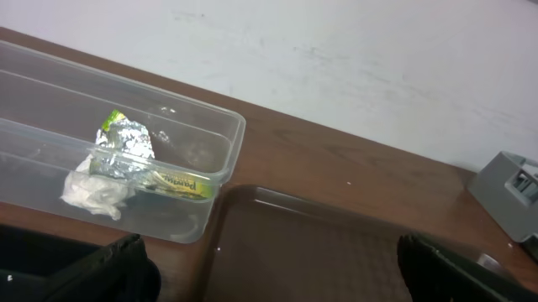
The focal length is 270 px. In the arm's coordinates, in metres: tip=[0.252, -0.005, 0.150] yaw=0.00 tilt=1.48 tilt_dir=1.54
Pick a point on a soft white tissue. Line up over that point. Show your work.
Soft white tissue: at (94, 193)
Spot straight below the gripper: below the image
Gap right in the image ~ -0.128 m
Gap up in the image ~ 0.130 m
Image right, in the arm's axes = (cos(yaw), sin(yaw)) = (cos(0.00), sin(0.00)) = (1.000, 0.000)
Image up, in the arm's axes = (-sin(yaw), cos(yaw)) = (0.000, 1.000)
Move = gap right * image right + gap up * image up = -0.128 * (1.000, 0.000) + 0.130 * (0.000, 1.000) = (-0.128, 0.130) m
Target = tip + move = (0.252, -0.005) + (-0.128, 0.130) = (0.124, 0.125) m
Distance to move = sqrt((-0.128)**2 + 0.130**2) = 0.182 m
Lined up already (within 0.02 m)? 0.182 >= 0.02, so no
